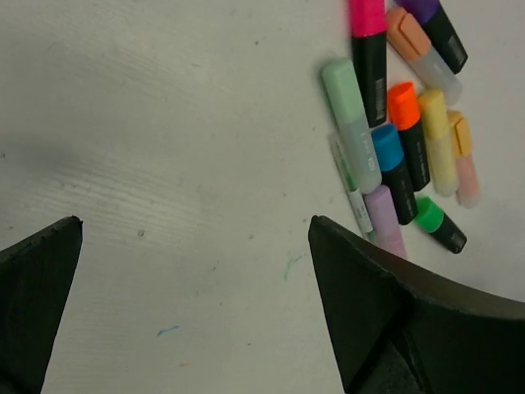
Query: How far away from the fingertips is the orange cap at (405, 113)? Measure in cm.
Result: The distance from the fingertips to the orange cap at (405, 113) is 23.8 cm.
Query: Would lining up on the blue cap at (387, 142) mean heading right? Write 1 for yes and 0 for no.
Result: 1
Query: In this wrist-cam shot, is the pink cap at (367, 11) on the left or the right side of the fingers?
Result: To grasp the pink cap at (367, 11), the jaws have to slide right.
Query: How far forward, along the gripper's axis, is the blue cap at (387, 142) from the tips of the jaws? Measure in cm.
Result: To be level with the blue cap at (387, 142), the gripper must still advance 13.6 cm.
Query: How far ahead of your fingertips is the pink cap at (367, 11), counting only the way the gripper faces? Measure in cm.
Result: To be level with the pink cap at (367, 11), the gripper must still advance 17.6 cm.
